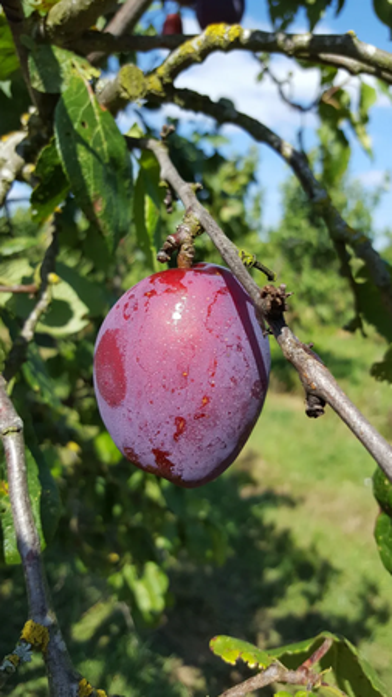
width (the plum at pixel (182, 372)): 3.8 cm.
